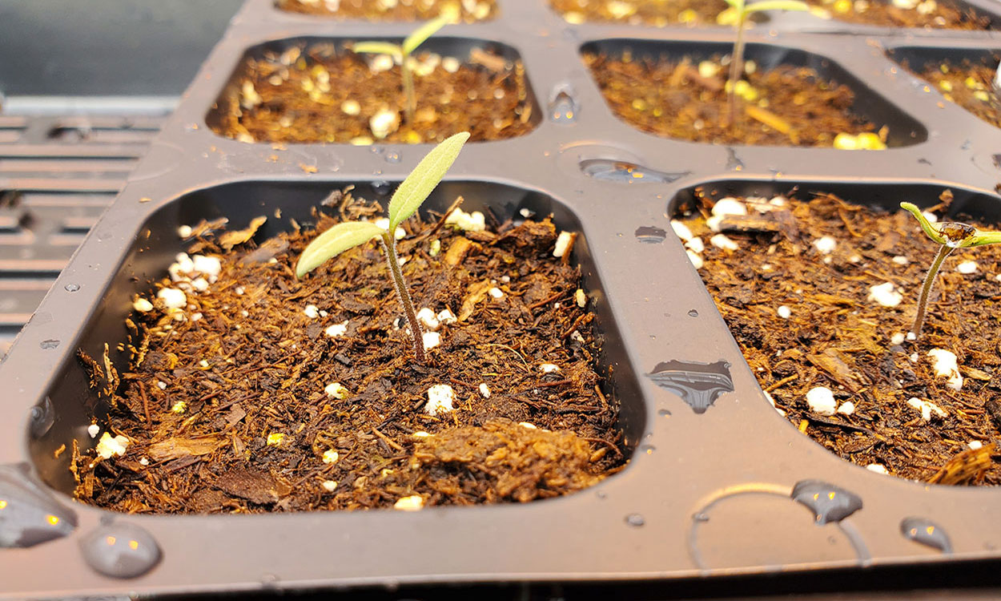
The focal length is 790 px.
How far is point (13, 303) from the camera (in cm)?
9.7
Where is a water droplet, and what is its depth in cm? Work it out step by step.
Position in the image: (627, 171)
Edge pixels: (580, 167), (689, 175)
Size in pixels = √((689 − 580)² + (175 − 167)²) = 109 px
True size ≈ 1.4 cm
Distance from the camera = focal length × true size ÷ size in pixels = 790 × 1.4 ÷ 109 = 10.1 cm
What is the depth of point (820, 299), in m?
0.090
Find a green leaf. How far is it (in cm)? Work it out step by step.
Position in the image: (424, 179)
Edge pixels: (389, 231), (464, 131)
Size in pixels = √((464 − 389)² + (231 − 131)²) = 125 px
True size ≈ 1.1 cm
Distance from the camera = focal length × true size ÷ size in pixels = 790 × 1.1 ÷ 125 = 7.0 cm
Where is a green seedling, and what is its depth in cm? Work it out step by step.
Position in the image: (387, 237)
Edge pixels: (301, 276), (464, 131)
Size in pixels = √((464 − 301)² + (276 − 131)²) = 218 px
True size ≈ 2.0 cm
Distance from the camera = focal length × true size ÷ size in pixels = 790 × 2.0 ÷ 218 = 7.2 cm
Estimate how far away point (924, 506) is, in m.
0.060
